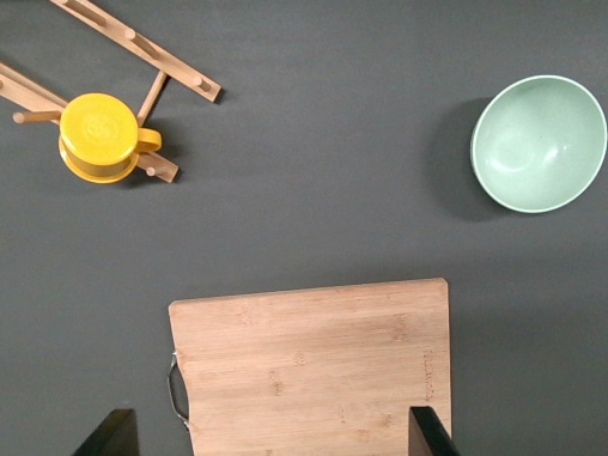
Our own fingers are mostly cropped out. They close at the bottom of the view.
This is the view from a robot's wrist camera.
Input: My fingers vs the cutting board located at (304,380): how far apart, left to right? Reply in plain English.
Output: About 1.0 cm right.
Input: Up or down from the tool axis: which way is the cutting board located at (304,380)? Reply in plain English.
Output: It's down in the gripper's frame.
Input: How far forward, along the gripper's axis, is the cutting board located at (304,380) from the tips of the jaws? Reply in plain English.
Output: Still 39.8 cm.
